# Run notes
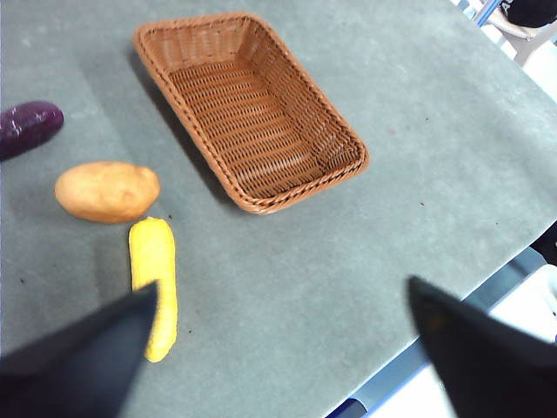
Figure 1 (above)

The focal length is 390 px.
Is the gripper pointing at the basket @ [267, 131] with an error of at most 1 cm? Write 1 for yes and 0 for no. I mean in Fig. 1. 0
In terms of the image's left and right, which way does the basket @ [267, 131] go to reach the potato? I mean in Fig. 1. left
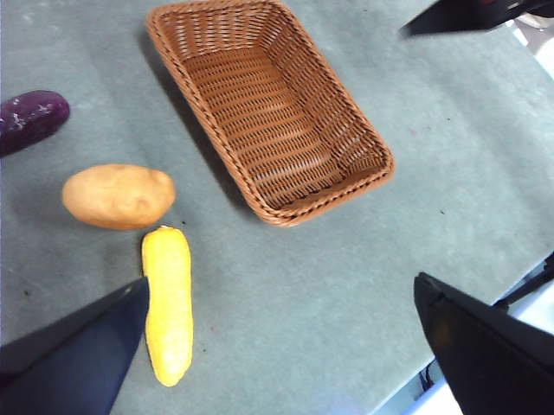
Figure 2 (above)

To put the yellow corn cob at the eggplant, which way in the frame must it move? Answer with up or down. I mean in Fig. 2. up
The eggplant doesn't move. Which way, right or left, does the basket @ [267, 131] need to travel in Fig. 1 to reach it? left
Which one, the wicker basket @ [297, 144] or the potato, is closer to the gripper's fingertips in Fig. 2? the potato
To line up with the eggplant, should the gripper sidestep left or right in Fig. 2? left
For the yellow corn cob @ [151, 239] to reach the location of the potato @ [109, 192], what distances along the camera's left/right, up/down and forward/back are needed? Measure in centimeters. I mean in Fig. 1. left 3.8 cm / up 4.5 cm / back 0.4 cm
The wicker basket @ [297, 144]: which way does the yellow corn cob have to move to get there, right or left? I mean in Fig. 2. right
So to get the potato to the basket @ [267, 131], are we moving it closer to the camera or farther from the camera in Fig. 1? farther
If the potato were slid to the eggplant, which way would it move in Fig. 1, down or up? up
